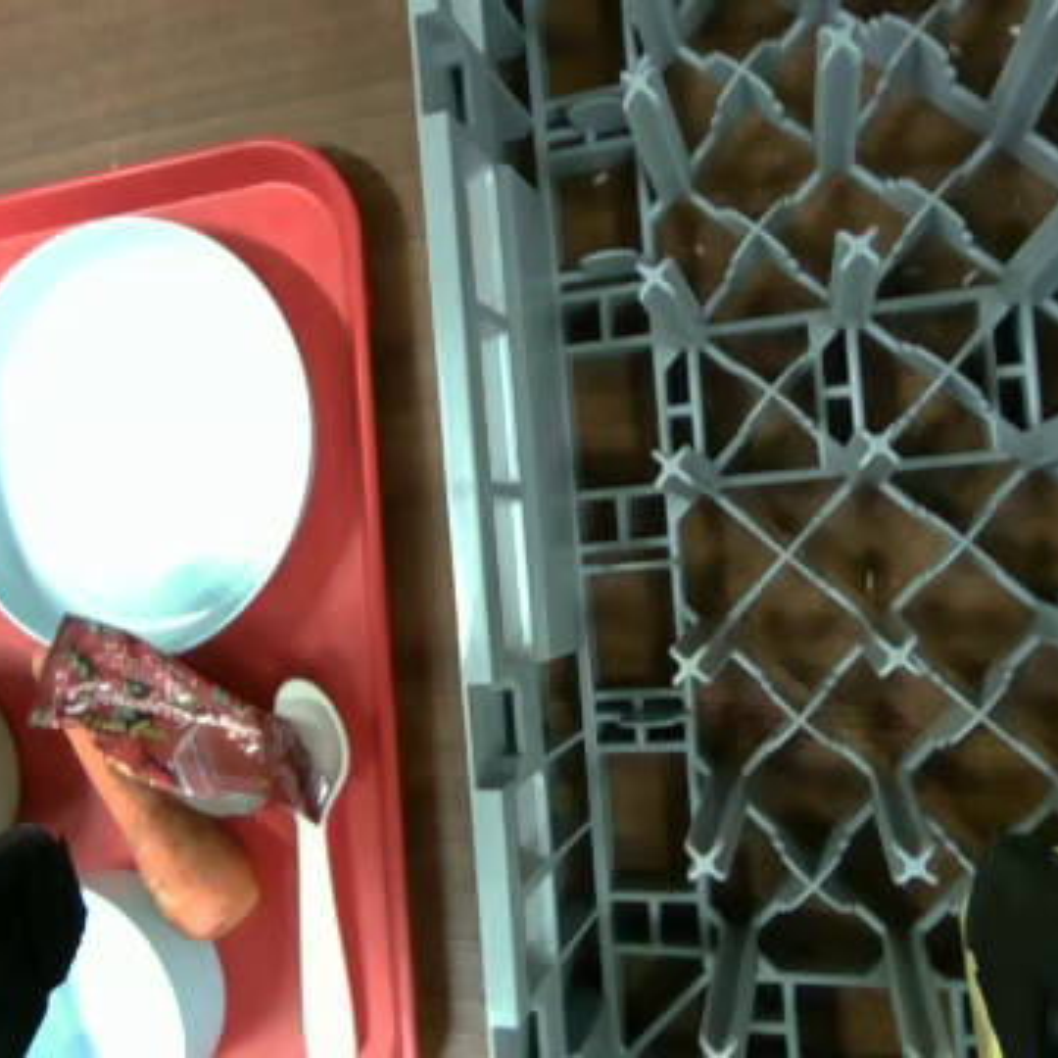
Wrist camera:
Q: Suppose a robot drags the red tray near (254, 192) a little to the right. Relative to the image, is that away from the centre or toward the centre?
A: Toward the centre.
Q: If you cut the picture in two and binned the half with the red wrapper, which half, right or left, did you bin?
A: Left.
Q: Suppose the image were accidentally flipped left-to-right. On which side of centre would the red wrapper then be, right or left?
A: Right.
